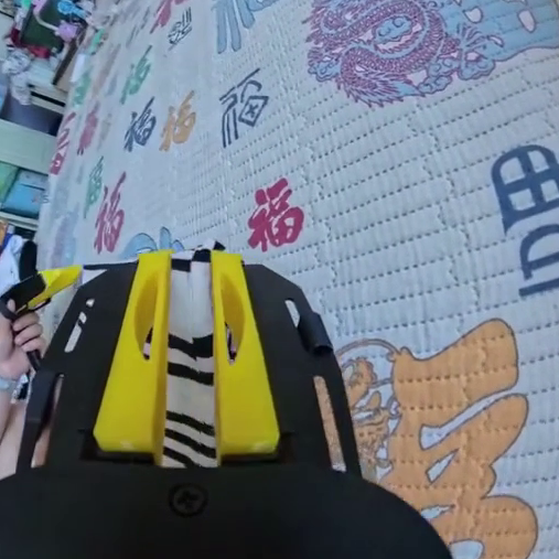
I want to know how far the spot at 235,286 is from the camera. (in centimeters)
9.9
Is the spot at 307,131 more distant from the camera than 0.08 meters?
yes
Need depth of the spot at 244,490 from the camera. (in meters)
0.049
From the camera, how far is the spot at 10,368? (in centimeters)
30.2
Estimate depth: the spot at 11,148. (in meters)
1.486
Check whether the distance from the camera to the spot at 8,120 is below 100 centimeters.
no
